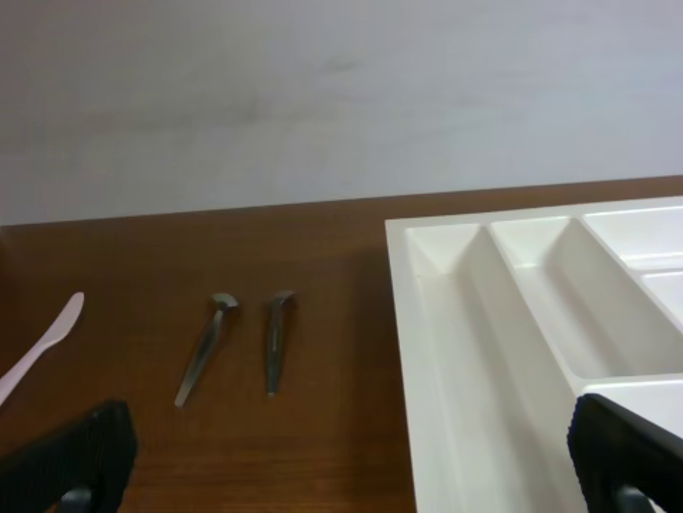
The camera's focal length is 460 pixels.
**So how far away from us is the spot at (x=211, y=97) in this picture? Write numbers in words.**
Fifty-seven centimetres.

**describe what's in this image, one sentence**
A pink plastic knife and two metal utensils lie on a dark brown wooden surface beside an empty white divided tray, with dark gripper fingers at the bottom corners.

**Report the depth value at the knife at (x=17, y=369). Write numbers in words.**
Thirty-eight centimetres.

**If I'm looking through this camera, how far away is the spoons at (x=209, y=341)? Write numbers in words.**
Thirty-nine centimetres.

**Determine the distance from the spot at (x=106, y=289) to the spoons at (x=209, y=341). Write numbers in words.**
Seventeen centimetres.

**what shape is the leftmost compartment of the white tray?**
long, narrow rectangle

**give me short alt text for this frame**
Cutlery on a brown wooden table next to an empty white organizer tray.

